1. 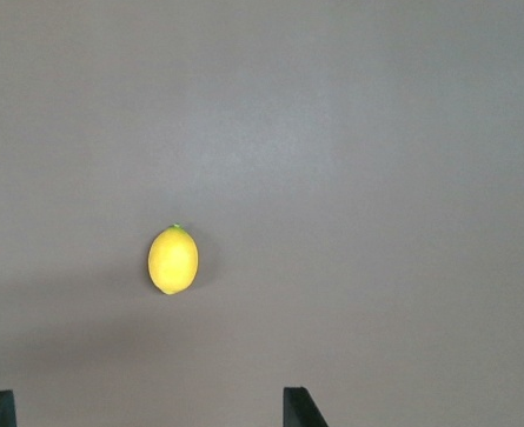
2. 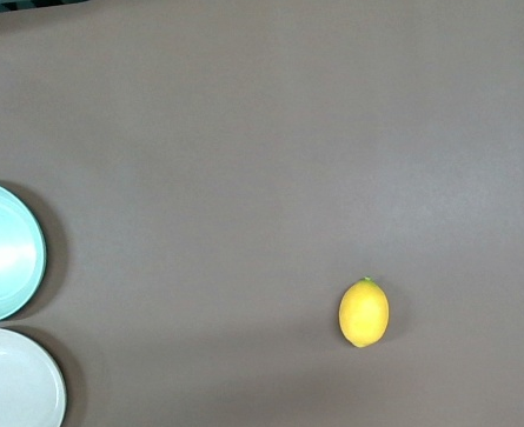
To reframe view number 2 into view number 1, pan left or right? right
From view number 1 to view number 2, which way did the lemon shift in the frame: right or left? right
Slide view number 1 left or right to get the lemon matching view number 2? right
